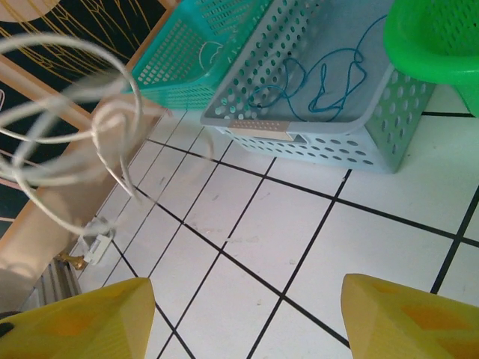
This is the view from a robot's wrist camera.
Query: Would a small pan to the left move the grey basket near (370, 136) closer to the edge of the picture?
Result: yes
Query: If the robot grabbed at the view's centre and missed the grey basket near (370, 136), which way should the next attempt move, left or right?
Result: right
